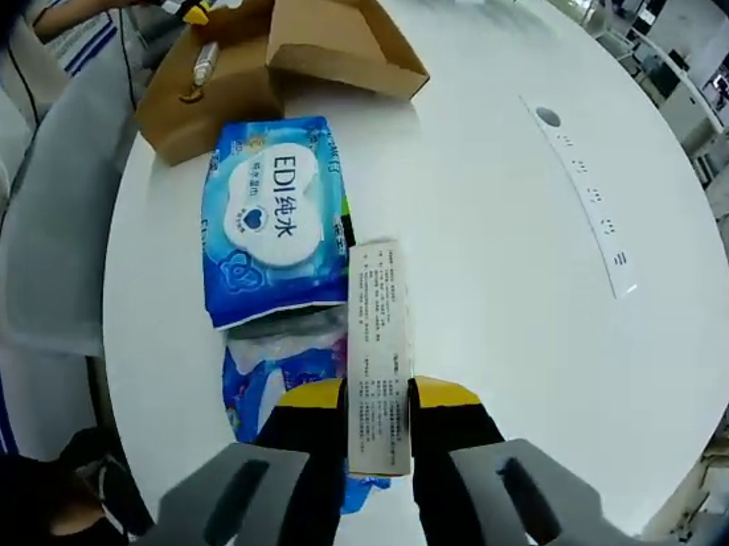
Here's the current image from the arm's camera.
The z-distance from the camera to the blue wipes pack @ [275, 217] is 19.1 centimeters.
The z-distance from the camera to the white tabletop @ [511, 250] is 22.5 centimeters.
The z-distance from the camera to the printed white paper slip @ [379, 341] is 12.0 centimeters.
